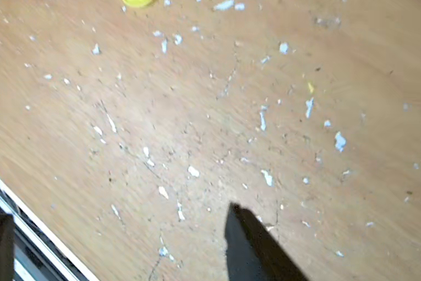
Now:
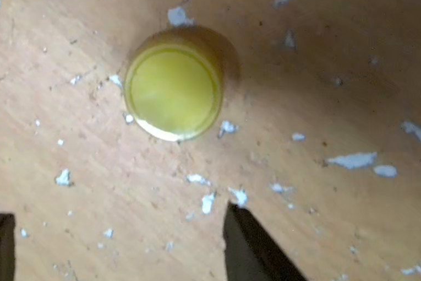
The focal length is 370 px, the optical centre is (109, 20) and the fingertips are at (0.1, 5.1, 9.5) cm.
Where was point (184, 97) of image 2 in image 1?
out of view
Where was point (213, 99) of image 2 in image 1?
out of view
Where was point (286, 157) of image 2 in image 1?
[195, 10]
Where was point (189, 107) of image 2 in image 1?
out of view
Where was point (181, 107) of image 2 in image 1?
out of view
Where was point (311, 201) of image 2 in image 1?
[210, 31]
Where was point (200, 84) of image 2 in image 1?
out of view
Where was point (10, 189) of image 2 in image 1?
[71, 63]
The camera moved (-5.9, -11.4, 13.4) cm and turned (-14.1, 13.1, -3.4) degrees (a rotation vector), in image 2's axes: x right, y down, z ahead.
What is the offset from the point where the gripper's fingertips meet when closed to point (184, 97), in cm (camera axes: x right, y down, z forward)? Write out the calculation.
In image 1: out of view, so can't triangulate
Depth ≈ 12.2 cm
Right of the camera ≈ 2.4 cm
Down from the camera ≈ 2.4 cm
From the fingertips = (right, down, depth) − fingertips = (2.4, 2.4, 12.2) − (0.1, 5.1, 9.5) = (2.3, -2.7, 2.7) cm
Between the fingers? no
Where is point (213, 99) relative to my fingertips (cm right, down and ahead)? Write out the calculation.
In image 1: out of view, so can't triangulate
Depth ≈ 12.0 cm
Right of the camera ≈ 3.4 cm
Down from the camera ≈ 2.4 cm
From the fingertips = (right, down, depth) − fingertips = (3.4, 2.4, 12.0) − (0.1, 5.1, 9.5) = (3.3, -2.7, 2.5) cm
Between the fingers? no
